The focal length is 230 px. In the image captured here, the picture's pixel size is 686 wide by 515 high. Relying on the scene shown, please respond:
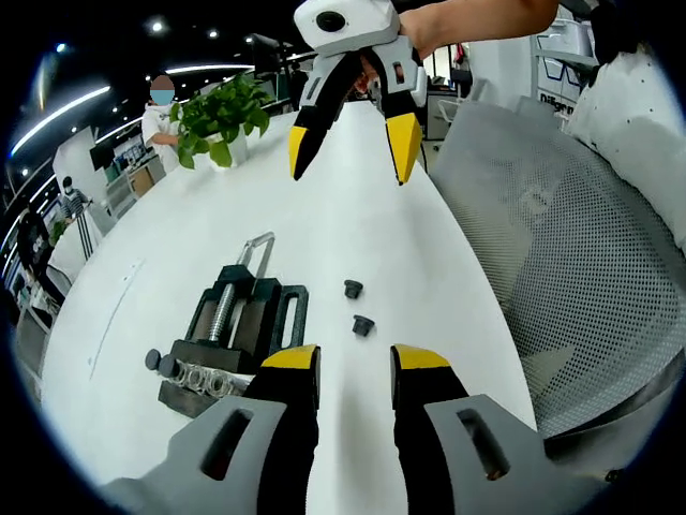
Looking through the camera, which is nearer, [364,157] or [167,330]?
[167,330]

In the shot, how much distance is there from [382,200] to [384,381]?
0.846 ft

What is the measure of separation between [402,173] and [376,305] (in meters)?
0.120

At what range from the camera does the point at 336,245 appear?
27.5 cm

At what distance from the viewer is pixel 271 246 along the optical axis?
0.956 feet

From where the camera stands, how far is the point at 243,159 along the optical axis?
628mm

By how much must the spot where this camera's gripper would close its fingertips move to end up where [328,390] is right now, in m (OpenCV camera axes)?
(-0.021, 0.049, 0.035)

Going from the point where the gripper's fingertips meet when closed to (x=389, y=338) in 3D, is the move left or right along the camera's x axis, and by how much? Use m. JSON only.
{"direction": "right", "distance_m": 0.029}

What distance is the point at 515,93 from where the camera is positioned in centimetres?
126.8

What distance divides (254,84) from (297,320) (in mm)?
725

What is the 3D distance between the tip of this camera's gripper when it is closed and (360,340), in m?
0.067

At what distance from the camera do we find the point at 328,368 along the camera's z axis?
0.164m

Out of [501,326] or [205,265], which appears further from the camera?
[205,265]

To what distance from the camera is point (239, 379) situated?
0.118 m

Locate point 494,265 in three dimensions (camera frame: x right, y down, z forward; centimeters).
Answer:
(16.2, 1.8, 21.9)

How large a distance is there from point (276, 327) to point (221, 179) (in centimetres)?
55.0

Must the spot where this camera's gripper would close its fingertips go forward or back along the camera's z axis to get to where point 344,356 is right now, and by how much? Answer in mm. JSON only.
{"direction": "forward", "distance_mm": 55}

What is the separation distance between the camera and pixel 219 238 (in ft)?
1.075

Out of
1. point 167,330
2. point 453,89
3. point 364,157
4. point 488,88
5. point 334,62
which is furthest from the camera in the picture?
point 453,89

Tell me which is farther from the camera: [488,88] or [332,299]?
[488,88]

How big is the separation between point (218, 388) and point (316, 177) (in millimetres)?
404

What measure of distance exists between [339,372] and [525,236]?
22.4 centimetres

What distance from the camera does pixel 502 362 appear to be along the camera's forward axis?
14.0cm

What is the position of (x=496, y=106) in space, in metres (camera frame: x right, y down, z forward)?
(0.213, -0.209, 0.231)

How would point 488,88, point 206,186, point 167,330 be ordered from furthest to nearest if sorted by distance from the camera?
point 488,88 > point 206,186 > point 167,330

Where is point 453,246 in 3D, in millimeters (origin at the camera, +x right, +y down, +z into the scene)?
(120, -4, 247)

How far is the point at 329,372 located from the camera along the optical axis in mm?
161
